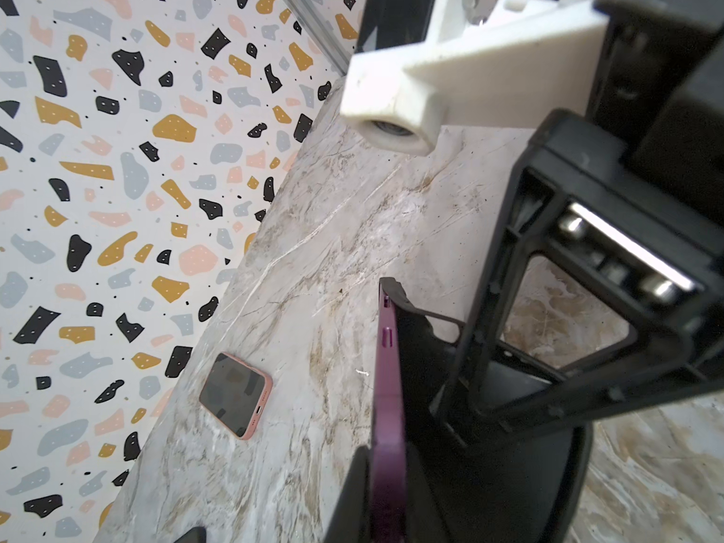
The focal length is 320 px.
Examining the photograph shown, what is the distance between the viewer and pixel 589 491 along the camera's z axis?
0.559ft

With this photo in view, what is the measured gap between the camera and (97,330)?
20.81 inches

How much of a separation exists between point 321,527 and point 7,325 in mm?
510

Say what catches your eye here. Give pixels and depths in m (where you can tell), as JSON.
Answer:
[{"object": "black phone case", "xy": [426, 339]}, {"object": "purple phone", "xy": [384, 403], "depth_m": 0.078}]

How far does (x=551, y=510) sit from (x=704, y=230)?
0.245 ft

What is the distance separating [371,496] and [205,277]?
62.8 centimetres

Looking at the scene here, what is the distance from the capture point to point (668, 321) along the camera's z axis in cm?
6.3

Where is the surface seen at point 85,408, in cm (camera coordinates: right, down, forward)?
(-43.6, 20.3, 52.8)

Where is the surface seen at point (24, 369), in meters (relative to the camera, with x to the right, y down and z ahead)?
(-0.478, 0.130, 0.481)

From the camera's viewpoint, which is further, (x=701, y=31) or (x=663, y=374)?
(x=663, y=374)

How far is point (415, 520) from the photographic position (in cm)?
6.2

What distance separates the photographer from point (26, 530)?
0.495 metres

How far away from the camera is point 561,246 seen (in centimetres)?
7.8

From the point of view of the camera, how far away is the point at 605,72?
2.54 inches

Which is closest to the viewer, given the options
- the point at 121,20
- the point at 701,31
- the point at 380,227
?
the point at 701,31

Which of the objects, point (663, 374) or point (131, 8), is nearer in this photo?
point (663, 374)

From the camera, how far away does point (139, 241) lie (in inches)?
21.77
